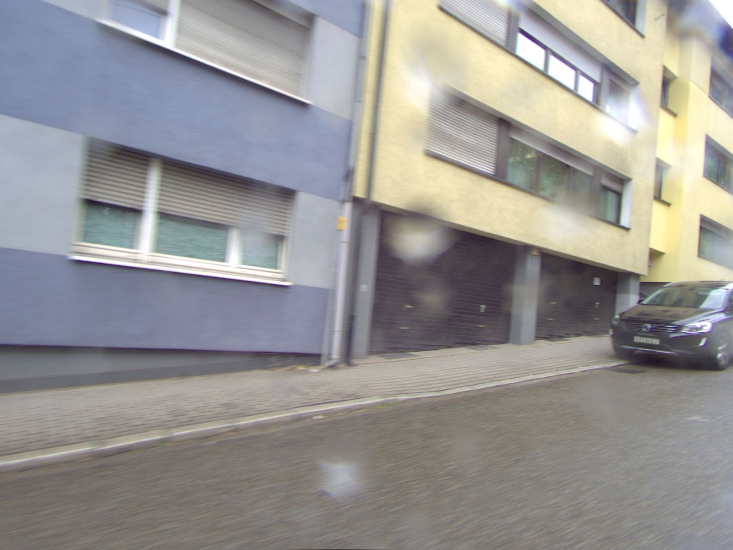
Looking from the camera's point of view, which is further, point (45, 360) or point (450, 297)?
point (450, 297)

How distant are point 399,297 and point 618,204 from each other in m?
8.57

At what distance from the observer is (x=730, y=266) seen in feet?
61.8

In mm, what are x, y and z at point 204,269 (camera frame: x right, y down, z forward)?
(-2356, -73, 6412)

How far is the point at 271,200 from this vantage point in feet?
23.0

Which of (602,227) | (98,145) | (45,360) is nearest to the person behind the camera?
(45,360)

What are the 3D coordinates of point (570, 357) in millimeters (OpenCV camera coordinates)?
(4107, 1604, 9356)

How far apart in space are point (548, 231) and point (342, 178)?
20.2ft

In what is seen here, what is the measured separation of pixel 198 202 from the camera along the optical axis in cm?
625

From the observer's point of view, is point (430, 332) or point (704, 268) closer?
point (430, 332)

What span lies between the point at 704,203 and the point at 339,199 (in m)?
16.1

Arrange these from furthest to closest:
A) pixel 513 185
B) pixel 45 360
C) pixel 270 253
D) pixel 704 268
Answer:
pixel 704 268, pixel 513 185, pixel 270 253, pixel 45 360

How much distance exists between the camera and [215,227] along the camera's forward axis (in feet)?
21.8

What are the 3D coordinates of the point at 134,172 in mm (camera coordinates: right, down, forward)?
(-3085, -1315, 5855)

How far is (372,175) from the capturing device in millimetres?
7977

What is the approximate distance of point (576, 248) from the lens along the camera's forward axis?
472 inches

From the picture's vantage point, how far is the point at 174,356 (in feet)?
19.8

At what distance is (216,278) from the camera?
633cm

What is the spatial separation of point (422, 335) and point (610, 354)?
4190 millimetres

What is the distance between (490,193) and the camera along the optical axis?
389 inches

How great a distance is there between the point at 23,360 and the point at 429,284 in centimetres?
700

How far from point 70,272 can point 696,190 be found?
759 inches

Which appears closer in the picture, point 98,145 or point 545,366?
point 98,145
